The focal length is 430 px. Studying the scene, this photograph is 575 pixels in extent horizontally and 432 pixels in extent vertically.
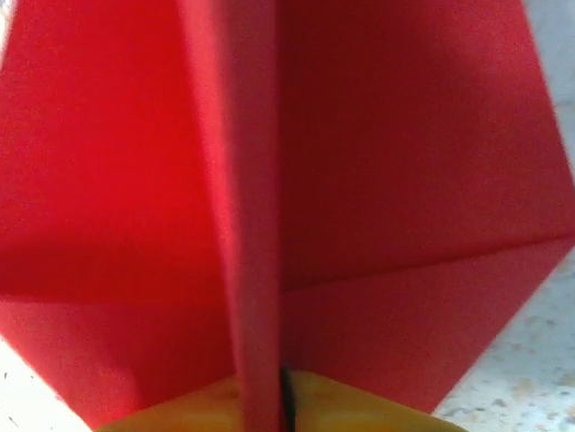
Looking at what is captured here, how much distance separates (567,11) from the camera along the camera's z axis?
70 mm

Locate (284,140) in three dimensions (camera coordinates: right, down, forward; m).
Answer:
(-0.001, -0.013, 0.075)

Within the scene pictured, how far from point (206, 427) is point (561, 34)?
84 millimetres

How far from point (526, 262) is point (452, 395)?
0.112 feet

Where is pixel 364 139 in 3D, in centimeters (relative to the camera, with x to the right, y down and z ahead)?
(1.3, -1.3, 7.6)

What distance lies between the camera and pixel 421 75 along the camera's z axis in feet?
0.246

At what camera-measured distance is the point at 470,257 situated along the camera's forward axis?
76 millimetres

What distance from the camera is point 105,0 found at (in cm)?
7.4

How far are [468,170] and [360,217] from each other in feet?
0.067

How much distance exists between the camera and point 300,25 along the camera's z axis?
0.072 meters

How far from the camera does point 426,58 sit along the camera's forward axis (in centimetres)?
7.4

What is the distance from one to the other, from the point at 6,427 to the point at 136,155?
95 mm

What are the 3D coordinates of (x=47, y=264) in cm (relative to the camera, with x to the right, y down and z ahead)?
(-4.3, 0.9, 7.4)

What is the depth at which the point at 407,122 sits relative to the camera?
0.076 m

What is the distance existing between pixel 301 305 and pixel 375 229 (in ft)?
0.063

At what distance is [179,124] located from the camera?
75mm

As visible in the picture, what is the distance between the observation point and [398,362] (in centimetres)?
8.5
